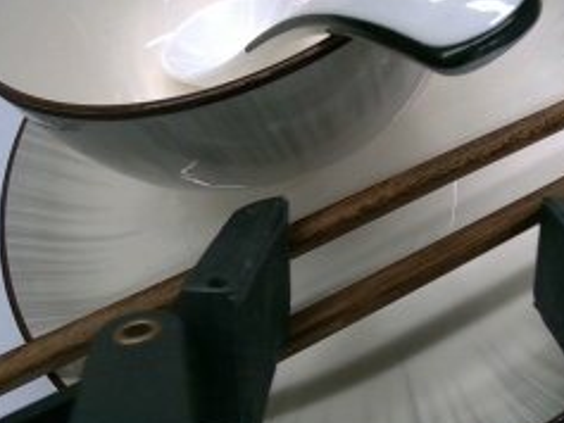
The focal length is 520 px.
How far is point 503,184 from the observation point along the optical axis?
135 mm

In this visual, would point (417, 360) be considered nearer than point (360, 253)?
Yes

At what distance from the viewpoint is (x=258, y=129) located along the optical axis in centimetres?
9.4

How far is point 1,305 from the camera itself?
17.1 cm

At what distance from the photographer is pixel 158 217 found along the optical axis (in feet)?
0.534

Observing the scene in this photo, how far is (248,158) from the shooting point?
102 millimetres

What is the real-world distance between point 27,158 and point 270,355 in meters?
0.106

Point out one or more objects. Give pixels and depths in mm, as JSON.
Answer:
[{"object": "bowl", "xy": [153, 74], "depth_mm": 151}]

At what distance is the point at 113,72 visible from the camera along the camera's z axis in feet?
0.474

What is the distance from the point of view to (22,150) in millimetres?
155

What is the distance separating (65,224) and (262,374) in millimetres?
96

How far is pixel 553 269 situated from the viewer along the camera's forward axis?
82 millimetres

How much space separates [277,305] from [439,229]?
0.065 meters

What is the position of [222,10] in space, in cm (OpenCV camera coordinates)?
(-1.7, -6.1, 15.9)

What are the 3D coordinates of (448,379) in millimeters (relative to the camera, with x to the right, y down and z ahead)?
(37, 37, 111)

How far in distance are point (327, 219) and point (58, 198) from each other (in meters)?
0.091

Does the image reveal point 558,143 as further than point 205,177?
Yes

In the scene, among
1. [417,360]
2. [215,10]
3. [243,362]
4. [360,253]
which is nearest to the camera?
[243,362]
